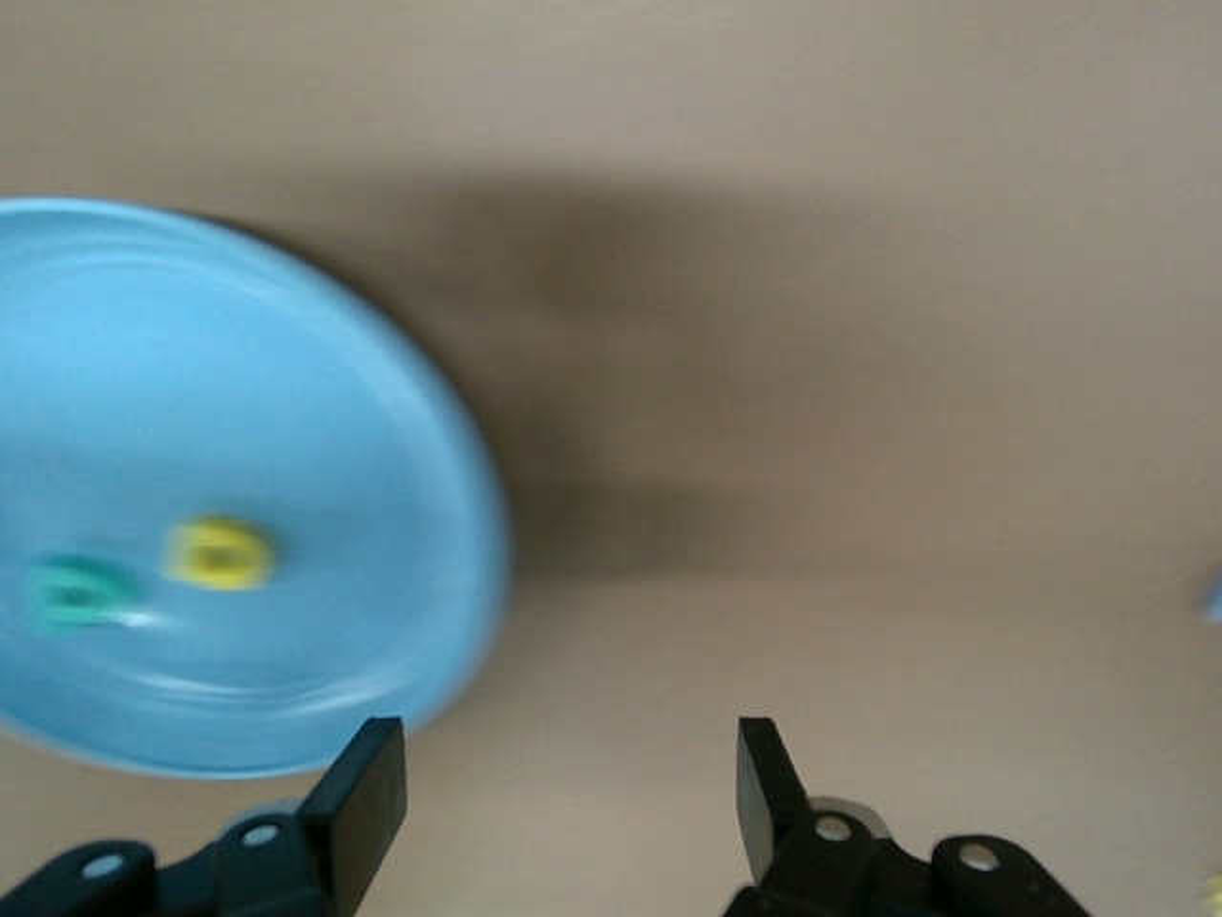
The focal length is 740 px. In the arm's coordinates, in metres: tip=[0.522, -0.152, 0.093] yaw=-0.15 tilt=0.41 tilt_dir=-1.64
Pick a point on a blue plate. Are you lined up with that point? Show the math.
Blue plate: pixel (230, 365)
Going straight down, the gripper lands at: (573, 511)
Offset right in the picture ≈ -0.099 m
Offset up in the picture ≈ 0.058 m
Picture right, in the arm's axes = (cos(yaw), sin(yaw)) = (cos(-0.15), sin(-0.15)) = (0.989, -0.149)
Picture up, in the arm's axes = (-sin(yaw), cos(yaw)) = (0.149, 0.989)
Move = offset right × picture right + offset up × picture up = -0.099 × (0.989, -0.149) + 0.058 × (0.149, 0.989) = (-0.089, 0.072) m
Goal = tip + move = (0.522, -0.152) + (-0.089, 0.072) = (0.433, -0.080) m
Length of the move = √((-0.089)² + 0.072²) = 0.114 m
Lined up (within 0.02 m)? 0.114 ≥ 0.02, so no
